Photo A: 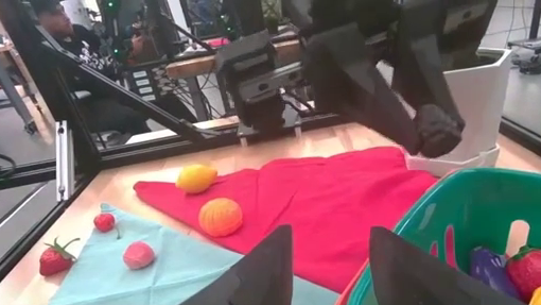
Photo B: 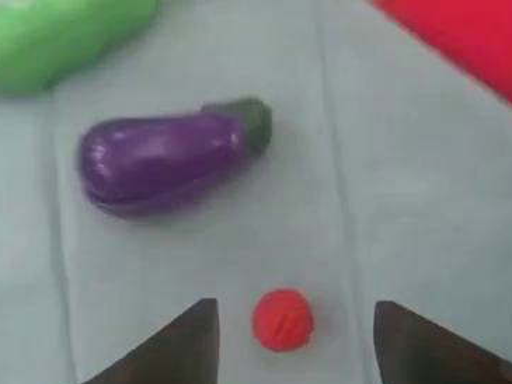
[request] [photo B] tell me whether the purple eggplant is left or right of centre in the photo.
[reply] left
